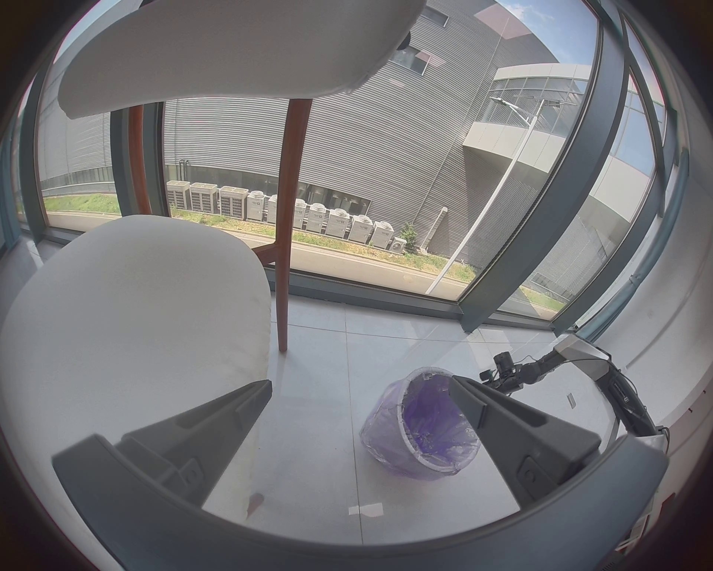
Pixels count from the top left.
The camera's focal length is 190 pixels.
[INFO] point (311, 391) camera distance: 19.4 inches
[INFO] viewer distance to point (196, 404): 3.4 inches
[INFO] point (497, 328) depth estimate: 39.0 inches
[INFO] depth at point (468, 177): 20.6 inches
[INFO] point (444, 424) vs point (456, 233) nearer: Point (444, 424)
